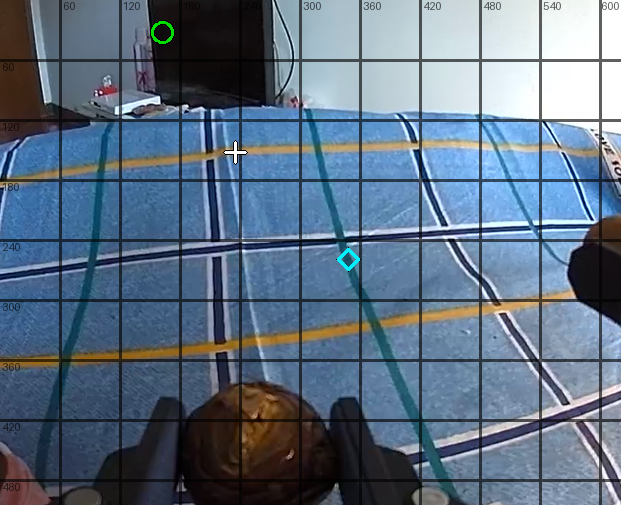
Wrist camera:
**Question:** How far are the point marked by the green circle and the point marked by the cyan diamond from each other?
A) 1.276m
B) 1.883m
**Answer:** B)

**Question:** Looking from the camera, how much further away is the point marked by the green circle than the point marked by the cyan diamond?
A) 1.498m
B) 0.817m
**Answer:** A)

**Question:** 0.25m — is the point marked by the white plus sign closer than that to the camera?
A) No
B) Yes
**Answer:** A)

